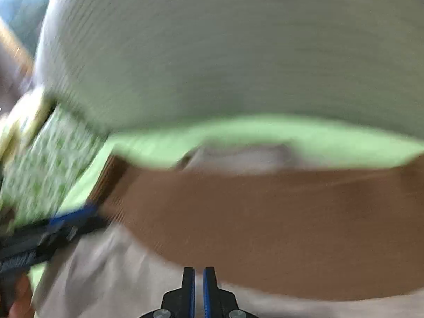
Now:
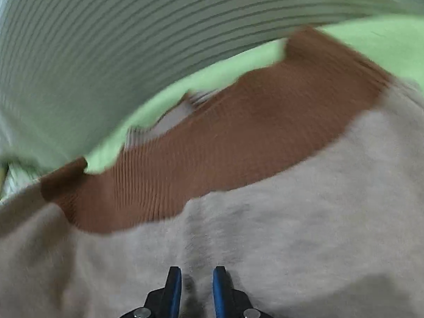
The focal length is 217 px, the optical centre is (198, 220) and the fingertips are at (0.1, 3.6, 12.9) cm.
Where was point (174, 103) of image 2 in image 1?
[265, 143]
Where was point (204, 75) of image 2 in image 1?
[311, 133]
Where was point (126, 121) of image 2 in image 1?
[201, 125]
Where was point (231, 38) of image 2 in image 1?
[352, 106]
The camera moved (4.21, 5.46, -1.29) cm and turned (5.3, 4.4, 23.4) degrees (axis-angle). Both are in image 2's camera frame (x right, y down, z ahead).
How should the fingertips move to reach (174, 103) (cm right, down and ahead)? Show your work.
Same point in image 1: (265, 143)
Lens distortion: too large to triangulate
Depth by eye ≈ 20.2 cm
Right of the camera ≈ -2.5 cm
Down from the camera ≈ -12.2 cm
From the fingertips = (right, down, depth) - fingertips = (-2.5, -12.2, 20.2) - (0.1, 3.6, 12.9) = (-2.6, -15.8, 7.3) cm
Between the fingers? no
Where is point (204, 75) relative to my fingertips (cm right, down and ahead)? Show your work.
Same point in image 1: (311, 133)
Lens distortion: too large to triangulate
Depth by eye ≈ 17.3 cm
Right of the camera ≈ 0.5 cm
Down from the camera ≈ -13.9 cm
From the fingertips = (right, down, depth) - fingertips = (0.5, -13.9, 17.3) - (0.1, 3.6, 12.9) = (0.4, -17.5, 4.4) cm
Between the fingers? no
